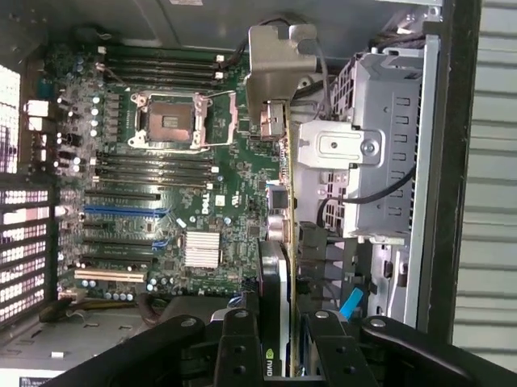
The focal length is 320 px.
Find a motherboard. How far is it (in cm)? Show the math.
Pixel: (166, 168)
Endpoints: (158, 49), (168, 293)
Size in pixels = sqrt((168 - 158)**2 + (293 - 49)**2) = 244 px
Real size ~ 31.0 cm
Depth = focal length * real size / size in pixels = 320 * 31.0 / 244 = 40.7 cm
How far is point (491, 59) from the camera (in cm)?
41.4
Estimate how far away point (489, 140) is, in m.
0.426
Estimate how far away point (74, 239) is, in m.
0.403
